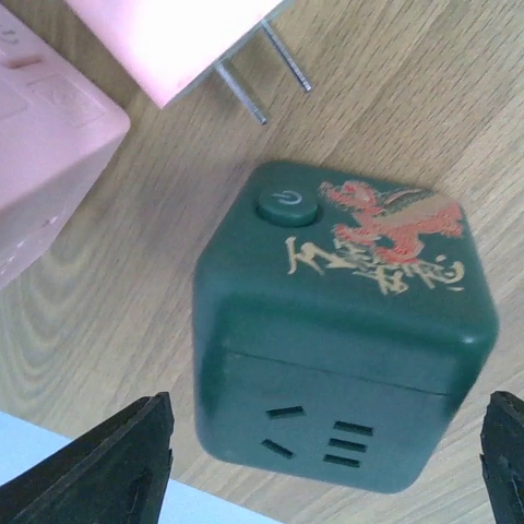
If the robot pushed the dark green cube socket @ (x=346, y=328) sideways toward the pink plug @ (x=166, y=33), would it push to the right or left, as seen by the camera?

left

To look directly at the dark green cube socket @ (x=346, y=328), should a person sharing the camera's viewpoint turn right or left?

right

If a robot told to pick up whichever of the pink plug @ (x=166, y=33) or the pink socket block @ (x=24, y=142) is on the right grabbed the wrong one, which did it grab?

the pink socket block

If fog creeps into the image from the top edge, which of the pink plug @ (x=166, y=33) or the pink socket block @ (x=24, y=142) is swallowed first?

the pink plug

